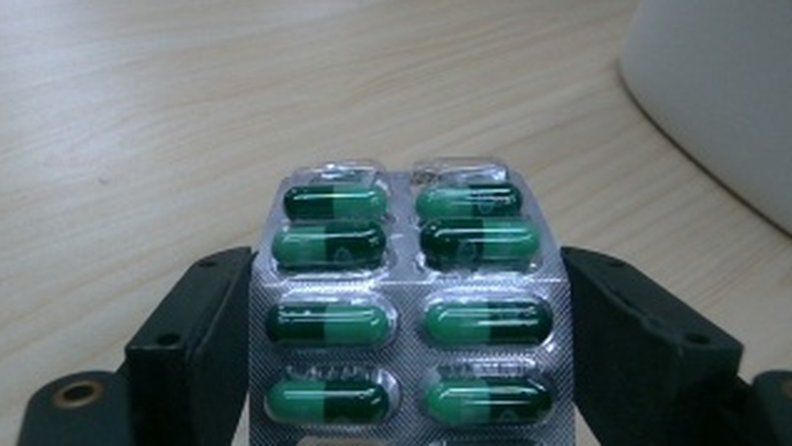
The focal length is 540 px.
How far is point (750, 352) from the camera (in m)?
0.175
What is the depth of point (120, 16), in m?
0.256
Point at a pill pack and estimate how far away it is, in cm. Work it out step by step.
Location: (409, 389)
Edges: (250, 337), (569, 337)
Size in pixels = 569 - 250 = 319 px
Actual size ≈ 5.4 cm
Distance from the camera = focal length × actual size / size in pixels = 540 × 5.4 / 319 = 9.1 cm
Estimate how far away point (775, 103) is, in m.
0.191
